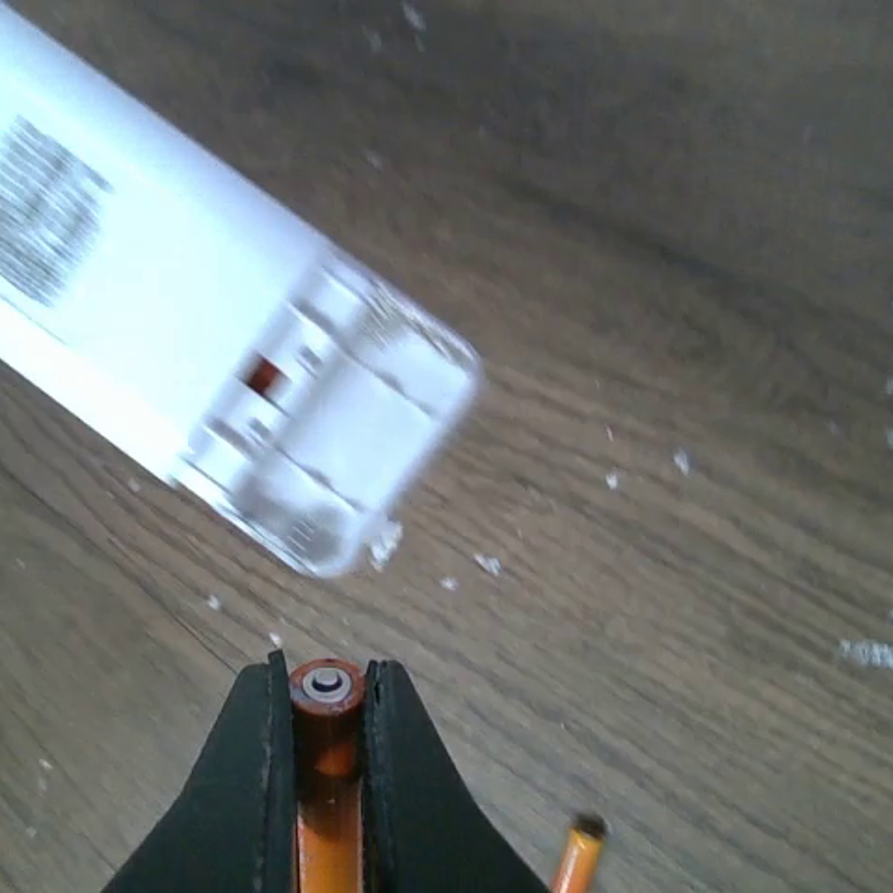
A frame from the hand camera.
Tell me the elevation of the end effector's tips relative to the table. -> roughly 17.3 centimetres
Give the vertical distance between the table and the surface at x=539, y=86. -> roughly 0.0 centimetres
